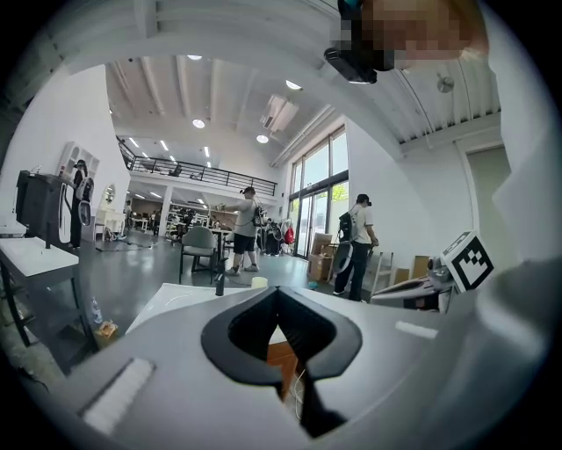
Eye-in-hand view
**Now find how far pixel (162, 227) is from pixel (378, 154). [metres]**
Close to 7.78 m.

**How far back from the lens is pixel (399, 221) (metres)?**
The camera is 1.79 m from pixel (399, 221).

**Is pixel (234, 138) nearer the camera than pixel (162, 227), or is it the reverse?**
Pixel (162, 227) is in front.

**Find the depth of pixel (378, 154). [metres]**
2.23 m, roughly.

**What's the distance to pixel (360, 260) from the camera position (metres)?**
1.66 m from the camera.

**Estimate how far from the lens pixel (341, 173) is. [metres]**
Its depth is about 3.52 m.

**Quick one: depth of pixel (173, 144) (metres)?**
Approximately 5.49 m.

